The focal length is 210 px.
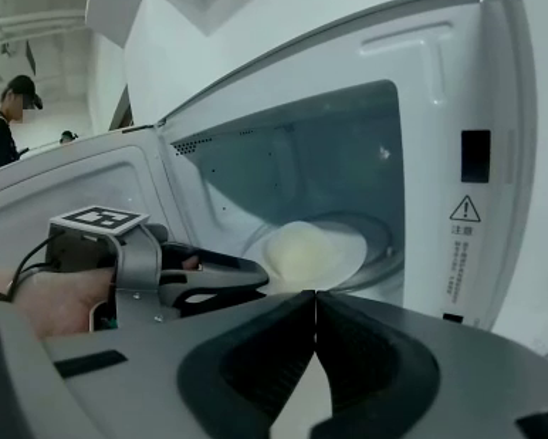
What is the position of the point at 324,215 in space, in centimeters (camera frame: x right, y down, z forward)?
(9.0, -0.7, 38.2)

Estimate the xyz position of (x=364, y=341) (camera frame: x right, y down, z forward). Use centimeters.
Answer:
(3.1, 4.7, 7.1)

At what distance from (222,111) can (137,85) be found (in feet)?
2.45

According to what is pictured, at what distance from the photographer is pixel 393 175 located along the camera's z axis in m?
0.31

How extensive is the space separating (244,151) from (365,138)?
0.694 feet

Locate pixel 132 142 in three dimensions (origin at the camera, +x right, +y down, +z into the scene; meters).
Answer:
(-0.179, -0.087, 0.242)

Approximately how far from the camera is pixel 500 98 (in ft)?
0.13

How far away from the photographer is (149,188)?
269 millimetres

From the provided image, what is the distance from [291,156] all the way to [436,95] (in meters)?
0.38

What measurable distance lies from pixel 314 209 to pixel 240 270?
0.25 meters

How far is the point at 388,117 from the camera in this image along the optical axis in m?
0.28

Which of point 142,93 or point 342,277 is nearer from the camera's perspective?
point 342,277

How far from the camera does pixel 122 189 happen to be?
25.3 centimetres

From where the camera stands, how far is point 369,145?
32.3 cm

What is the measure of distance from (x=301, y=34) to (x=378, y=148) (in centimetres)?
28.4

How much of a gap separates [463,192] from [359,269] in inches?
6.31

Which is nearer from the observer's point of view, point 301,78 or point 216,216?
point 301,78

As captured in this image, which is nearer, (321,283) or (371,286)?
(371,286)

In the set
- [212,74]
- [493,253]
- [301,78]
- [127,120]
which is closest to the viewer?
[493,253]

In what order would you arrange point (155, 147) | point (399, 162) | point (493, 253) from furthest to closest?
point (399, 162)
point (155, 147)
point (493, 253)

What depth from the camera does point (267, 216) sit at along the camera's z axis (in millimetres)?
404

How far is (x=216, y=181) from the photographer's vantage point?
341 mm

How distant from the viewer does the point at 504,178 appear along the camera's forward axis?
0.05m
